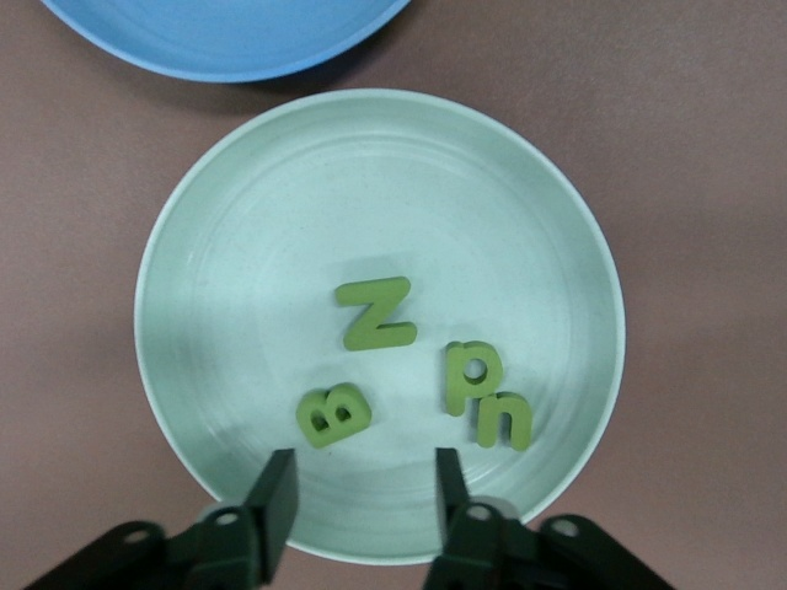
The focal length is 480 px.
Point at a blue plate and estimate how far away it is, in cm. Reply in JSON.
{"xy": [192, 39], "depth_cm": 18.8}
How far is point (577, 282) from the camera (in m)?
0.19
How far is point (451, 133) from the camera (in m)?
0.19
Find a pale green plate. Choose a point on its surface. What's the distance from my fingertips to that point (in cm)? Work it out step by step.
Where the fingertips would meet: at (364, 470), depth ~ 16.4 cm
Pale green plate: at (351, 184), depth ~ 20.3 cm
Forward = object depth - fingertip depth = 20.3 - 16.4 = 3.9 cm
Right of the fingertips ~ -0.8 cm
Down from the fingertips ~ -10.8 cm
Distance = sqrt(forward**2 + right**2 + down**2) = sqrt(3.9**2 + (-0.8)**2 + (-10.8)**2) = 11.5 cm
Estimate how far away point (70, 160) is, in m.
0.22
